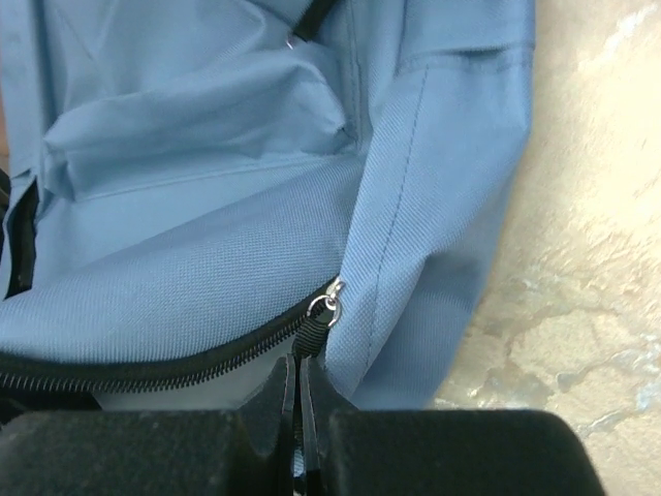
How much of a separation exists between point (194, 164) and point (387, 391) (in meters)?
0.162

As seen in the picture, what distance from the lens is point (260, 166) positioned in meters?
0.236

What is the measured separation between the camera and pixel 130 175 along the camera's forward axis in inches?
10.50

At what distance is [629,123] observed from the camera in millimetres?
176

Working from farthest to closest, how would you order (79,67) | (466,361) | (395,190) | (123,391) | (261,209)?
(79,67), (466,361), (261,209), (395,190), (123,391)

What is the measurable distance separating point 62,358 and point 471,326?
0.161m

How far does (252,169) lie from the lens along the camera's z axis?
0.781 ft

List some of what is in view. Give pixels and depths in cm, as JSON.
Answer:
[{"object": "silver slider", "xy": [329, 303], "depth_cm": 14.9}]

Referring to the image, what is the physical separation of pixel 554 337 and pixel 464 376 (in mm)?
41

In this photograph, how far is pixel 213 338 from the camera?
0.483 ft

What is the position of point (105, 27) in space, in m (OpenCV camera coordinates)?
(-0.131, -0.129, 0.254)

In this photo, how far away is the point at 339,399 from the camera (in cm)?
9.9

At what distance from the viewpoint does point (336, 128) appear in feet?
0.667

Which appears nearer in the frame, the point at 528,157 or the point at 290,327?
the point at 290,327

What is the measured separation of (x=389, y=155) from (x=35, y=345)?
0.435ft

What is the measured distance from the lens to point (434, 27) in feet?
0.600

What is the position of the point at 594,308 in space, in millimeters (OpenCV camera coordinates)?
(103, 24, 180)

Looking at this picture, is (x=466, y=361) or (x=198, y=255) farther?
(x=466, y=361)
